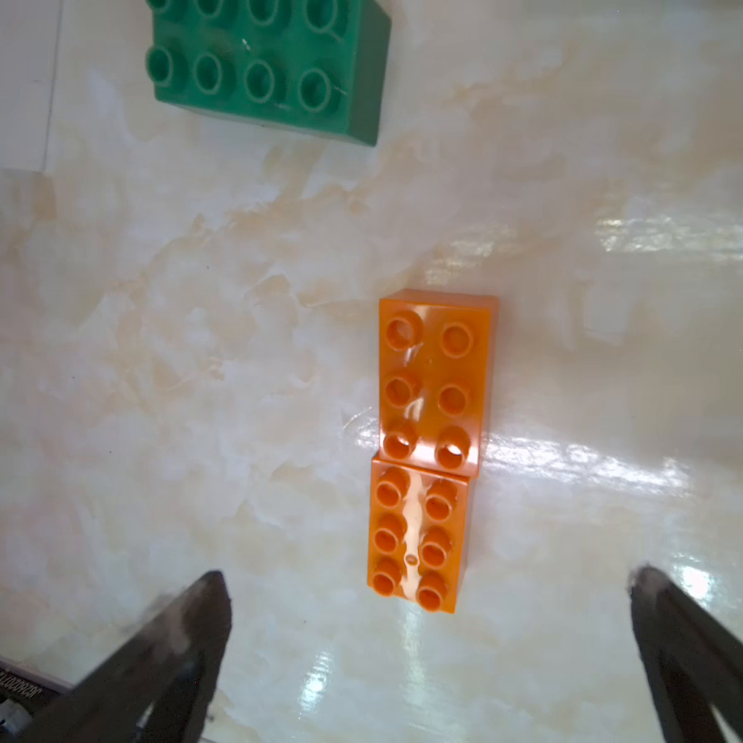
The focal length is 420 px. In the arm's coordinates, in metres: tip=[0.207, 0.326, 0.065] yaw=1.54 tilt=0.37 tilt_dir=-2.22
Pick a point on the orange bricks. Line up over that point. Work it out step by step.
Orange bricks: at (424, 450)
Going straight down, the gripper lands at: (457, 516)
Error right in the picture ≈ -0.011 m
Error up in the picture ≈ 0.019 m
Picture right, in the arm's axes = (cos(yaw), sin(yaw)) = (cos(1.54), sin(1.54)) = (0.031, 1.000)
Picture up, in the arm's axes = (-sin(yaw), cos(yaw)) = (-1.000, 0.031)
Move = error right · picture right + error up · picture up = -0.011 · (0.031, 1.000) + 0.019 · (-1.000, 0.031) = (-0.019, -0.010) m
Target = tip + move = (0.207, 0.326) + (-0.019, -0.010) = (0.188, 0.316) m
Length of the move = √((-0.019)² + (-0.010)²) = 0.021 m
Lined up before the move (within 0.02 m)? 0.021 ≥ 0.02, so no
